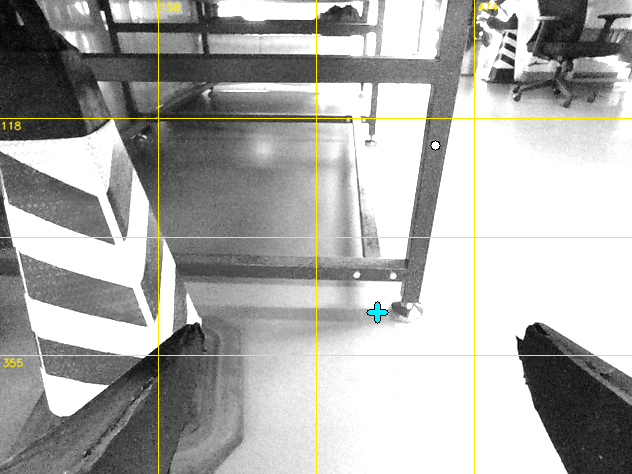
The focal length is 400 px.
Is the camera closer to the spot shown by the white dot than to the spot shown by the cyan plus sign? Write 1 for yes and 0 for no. 1
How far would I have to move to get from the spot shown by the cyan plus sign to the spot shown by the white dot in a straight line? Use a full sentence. A string stretched from the spot shown by the cyan plus sign to the spot shown by the white dot would measure 43.5 centimetres.
